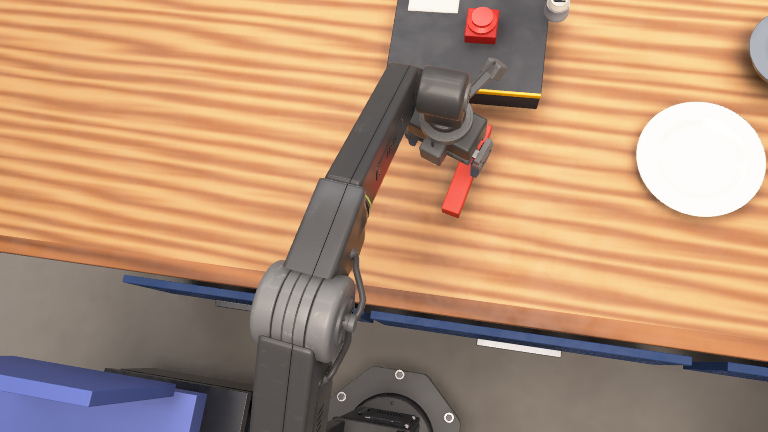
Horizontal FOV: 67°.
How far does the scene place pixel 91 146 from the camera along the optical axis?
1.01 m

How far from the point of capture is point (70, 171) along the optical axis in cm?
100.7

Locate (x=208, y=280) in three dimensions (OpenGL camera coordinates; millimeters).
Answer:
(-279, -102, -928)

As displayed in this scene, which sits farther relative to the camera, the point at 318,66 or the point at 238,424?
the point at 238,424

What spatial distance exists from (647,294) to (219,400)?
3.545ft

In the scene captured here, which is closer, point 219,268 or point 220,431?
point 219,268

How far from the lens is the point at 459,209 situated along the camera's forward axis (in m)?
0.88

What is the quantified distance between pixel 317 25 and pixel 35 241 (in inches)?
23.70

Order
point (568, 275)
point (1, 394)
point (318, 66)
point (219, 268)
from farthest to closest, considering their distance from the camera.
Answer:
point (1, 394) → point (318, 66) → point (219, 268) → point (568, 275)

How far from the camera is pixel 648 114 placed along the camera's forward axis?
2.956ft

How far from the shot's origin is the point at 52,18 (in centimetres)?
108.9

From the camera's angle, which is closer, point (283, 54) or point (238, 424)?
point (283, 54)

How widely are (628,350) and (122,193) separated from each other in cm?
106.0

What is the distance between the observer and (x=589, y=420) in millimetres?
1588

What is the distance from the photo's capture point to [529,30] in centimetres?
90.0

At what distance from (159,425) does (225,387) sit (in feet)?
1.34

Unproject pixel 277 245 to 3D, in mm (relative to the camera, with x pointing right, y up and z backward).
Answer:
(-169, -47, -927)

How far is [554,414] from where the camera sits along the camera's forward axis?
1603 millimetres

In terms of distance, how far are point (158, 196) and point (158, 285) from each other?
535 millimetres

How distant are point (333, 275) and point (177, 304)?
1.48 m

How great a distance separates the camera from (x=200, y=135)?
99.2cm

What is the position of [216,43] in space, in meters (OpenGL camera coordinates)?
(-0.295, 0.304, -1.031)

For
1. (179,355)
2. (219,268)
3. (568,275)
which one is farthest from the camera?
(179,355)
